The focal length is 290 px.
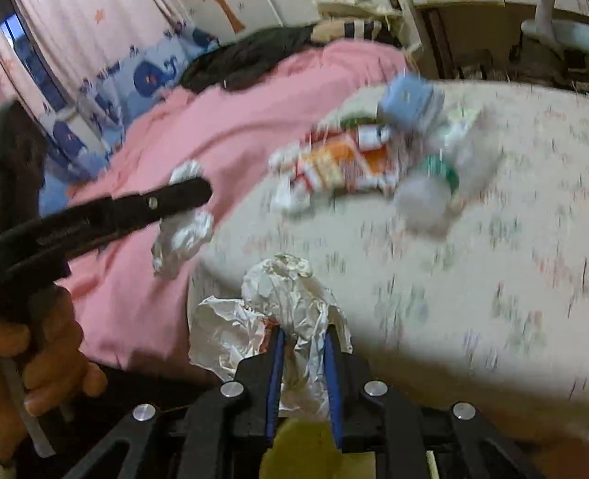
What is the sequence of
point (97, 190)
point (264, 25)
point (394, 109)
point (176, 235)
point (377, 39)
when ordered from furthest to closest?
point (264, 25), point (97, 190), point (377, 39), point (394, 109), point (176, 235)

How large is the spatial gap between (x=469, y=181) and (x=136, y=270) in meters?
0.388

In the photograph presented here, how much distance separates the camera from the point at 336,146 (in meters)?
0.289

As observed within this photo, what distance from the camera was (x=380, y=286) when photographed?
198 mm

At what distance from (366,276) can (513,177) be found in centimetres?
18.5

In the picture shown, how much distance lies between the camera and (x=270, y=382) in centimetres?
8.0

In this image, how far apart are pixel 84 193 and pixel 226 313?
4.125 feet

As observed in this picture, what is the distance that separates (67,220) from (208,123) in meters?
0.528

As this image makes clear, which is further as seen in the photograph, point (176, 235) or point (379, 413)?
point (176, 235)

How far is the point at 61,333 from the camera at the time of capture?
12.0 centimetres

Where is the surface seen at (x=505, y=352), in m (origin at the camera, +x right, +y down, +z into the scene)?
(0.122, 0.063, 0.123)

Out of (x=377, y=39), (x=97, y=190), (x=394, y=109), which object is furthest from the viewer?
(x=97, y=190)

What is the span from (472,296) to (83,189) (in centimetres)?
146.0

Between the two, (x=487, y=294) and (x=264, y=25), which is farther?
(x=264, y=25)

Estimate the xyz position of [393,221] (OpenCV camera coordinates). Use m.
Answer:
(0.087, -0.017, 0.241)

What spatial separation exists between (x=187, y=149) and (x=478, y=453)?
52.7 centimetres

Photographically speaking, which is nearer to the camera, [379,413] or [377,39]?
[379,413]

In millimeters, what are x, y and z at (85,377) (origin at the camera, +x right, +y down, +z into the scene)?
(-134, 82, 130)

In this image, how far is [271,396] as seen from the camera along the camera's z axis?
0.074 metres

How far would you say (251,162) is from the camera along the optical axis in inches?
16.39

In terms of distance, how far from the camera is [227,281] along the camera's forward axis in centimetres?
28.6

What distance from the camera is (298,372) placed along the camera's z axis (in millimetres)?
117

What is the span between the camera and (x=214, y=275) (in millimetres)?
304
